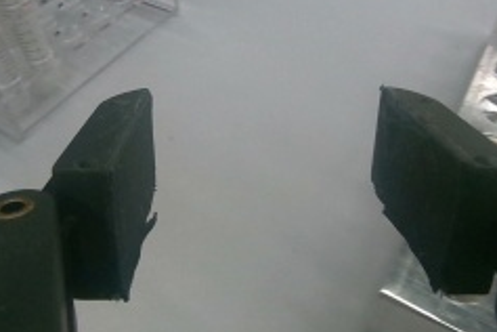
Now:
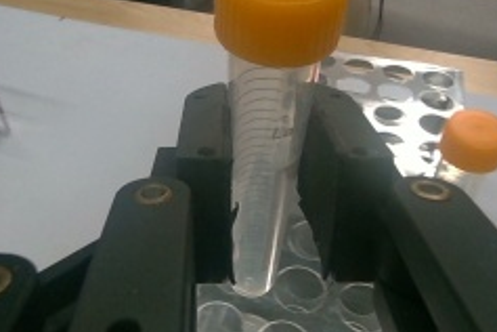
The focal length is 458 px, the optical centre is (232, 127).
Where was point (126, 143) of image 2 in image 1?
[298, 35]
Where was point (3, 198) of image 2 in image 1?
[176, 74]
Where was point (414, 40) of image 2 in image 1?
out of view
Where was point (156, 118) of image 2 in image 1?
[328, 13]
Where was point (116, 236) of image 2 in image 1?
on the gripper
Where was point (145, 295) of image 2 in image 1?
on the gripper
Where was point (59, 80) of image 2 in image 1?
out of view
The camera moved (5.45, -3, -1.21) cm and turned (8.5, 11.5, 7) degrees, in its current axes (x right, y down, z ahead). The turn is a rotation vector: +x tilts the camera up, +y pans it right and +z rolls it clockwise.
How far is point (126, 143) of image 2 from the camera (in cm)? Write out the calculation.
Same point in image 1: (298, 35)
Lens distortion: small
With the camera's turn undone = (298, 35) rotated by (-8.5, -11.5, -7) degrees = (198, 103)
Parallax in x = 198 - 126 = 72 px
Pixels from centre = 198 - 232 = -34 px
Depth = (focal length × move right - pixels from centre × move ahead) / parallax = (458 × 5.45 - (-34) × (-1.21)) / 72 = (2496.1 - 41.14) / 72 = 2454.96 / 72 = 34.1 cm
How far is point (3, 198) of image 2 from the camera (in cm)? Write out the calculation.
Same point in image 1: (176, 74)
Lens distortion: small
With the camera's turn undone = (176, 74) rotated by (-8.5, -11.5, -7) degrees = (77, 155)
Parallax in x = 77 - 3 = 74 px
Pixels from centre = 77 - 232 = -155 px
Depth = (focal length × move right - pixels from centre × move ahead) / parallax = (458 × 5.45 - (-155) × (-1.21)) / 74 = (2496.1 - 187.55) / 74 = 2308.55 / 74 = 31.2 cm
